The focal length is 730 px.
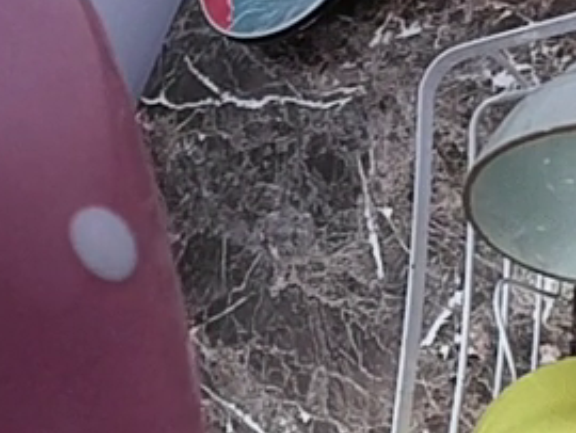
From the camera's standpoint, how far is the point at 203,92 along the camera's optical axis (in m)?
0.64

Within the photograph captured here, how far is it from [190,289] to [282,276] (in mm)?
103

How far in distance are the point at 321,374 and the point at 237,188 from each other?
17.2cm

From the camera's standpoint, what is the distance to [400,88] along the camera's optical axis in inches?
18.79

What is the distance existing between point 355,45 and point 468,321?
0.22 metres

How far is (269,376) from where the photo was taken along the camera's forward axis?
0.49 meters

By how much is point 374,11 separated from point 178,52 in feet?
0.80

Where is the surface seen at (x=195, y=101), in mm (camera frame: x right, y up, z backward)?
(-82, 102, -641)

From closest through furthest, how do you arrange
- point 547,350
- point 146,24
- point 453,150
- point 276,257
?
point 547,350, point 453,150, point 276,257, point 146,24

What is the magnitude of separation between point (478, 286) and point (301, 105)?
0.21 meters

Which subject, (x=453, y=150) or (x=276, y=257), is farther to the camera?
(x=276, y=257)

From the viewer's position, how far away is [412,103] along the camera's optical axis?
46.6 centimetres

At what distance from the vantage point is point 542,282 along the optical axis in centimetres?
37.3

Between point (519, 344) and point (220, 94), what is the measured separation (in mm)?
348

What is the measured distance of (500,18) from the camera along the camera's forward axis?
0.43 m

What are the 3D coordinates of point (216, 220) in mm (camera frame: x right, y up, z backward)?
(-57, -3, -577)

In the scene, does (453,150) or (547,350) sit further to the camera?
(453,150)

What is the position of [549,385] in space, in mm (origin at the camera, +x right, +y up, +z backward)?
(100, -63, -261)

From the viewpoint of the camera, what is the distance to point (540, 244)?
311 millimetres

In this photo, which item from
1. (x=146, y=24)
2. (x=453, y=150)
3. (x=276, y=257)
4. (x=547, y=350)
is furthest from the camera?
(x=146, y=24)

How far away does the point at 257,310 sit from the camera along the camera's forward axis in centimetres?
52.1

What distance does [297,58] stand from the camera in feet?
1.83
